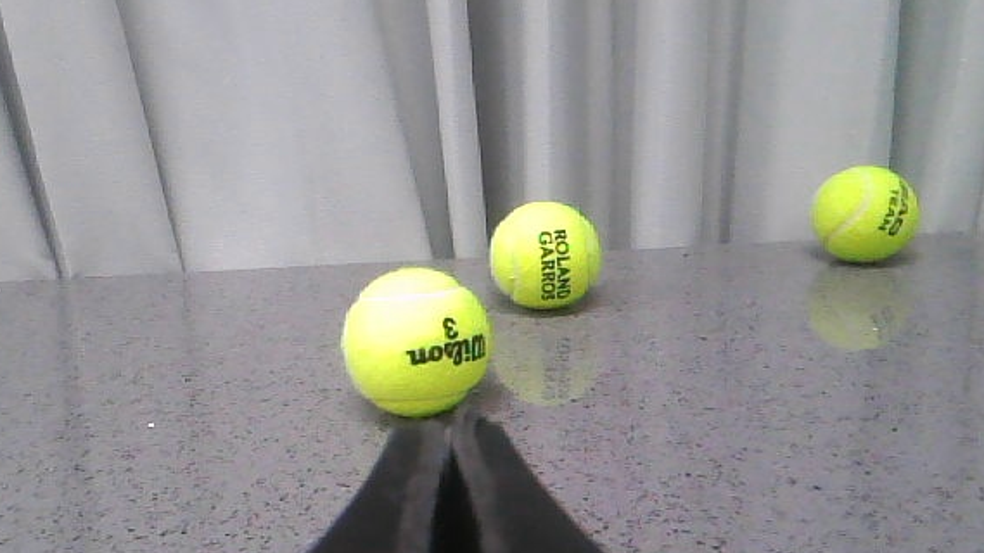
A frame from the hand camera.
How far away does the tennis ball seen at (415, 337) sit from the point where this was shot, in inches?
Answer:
14.4 in.
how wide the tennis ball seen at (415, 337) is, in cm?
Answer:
6.8 cm.
